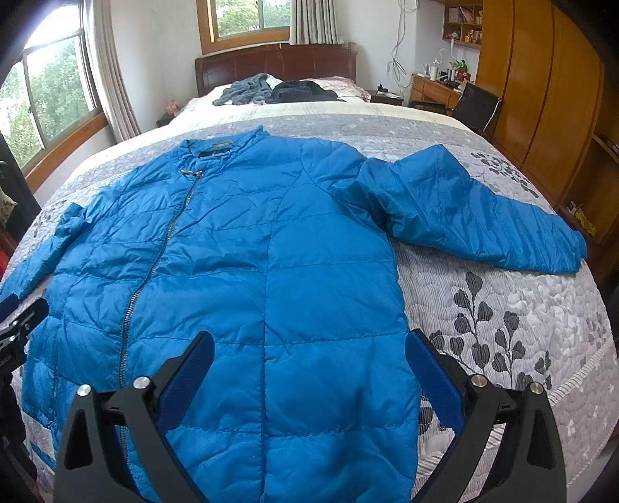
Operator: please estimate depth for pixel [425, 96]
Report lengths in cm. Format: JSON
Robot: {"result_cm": 186.7}
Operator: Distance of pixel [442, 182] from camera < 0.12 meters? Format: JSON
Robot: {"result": false}
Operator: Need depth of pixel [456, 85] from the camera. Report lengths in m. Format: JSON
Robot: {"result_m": 1.513}
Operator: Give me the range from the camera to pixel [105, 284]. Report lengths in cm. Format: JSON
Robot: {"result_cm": 20.1}
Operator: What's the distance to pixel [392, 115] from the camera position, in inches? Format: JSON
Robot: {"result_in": 20.7}
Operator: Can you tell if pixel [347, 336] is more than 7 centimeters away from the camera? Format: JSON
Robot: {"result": true}
